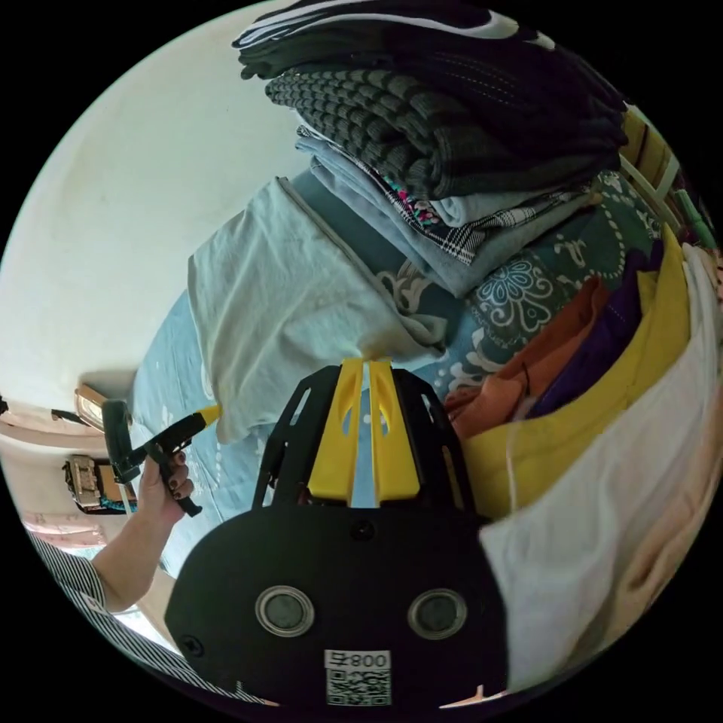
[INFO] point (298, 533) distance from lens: 0.043 m
